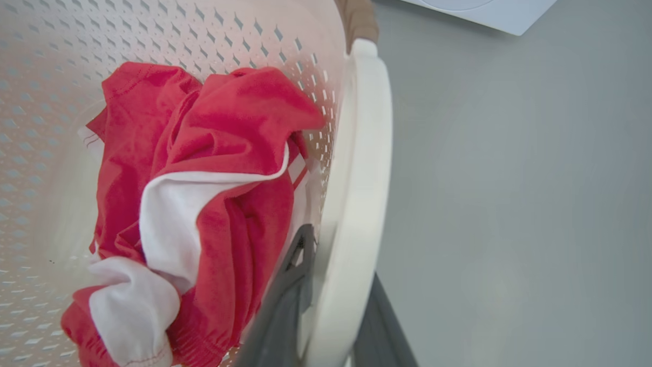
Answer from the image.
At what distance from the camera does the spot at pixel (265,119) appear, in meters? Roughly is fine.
Somewhere near 0.15 meters.
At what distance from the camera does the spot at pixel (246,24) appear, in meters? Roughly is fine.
Somewhere near 0.17 meters.
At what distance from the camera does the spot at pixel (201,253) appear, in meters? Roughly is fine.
Somewhere near 0.14 meters.
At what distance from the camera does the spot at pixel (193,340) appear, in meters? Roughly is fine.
Somewhere near 0.15 meters.
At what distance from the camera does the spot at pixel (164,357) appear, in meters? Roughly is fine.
Somewhere near 0.14 meters.
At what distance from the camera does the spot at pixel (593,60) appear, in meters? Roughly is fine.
Somewhere near 0.34 meters.
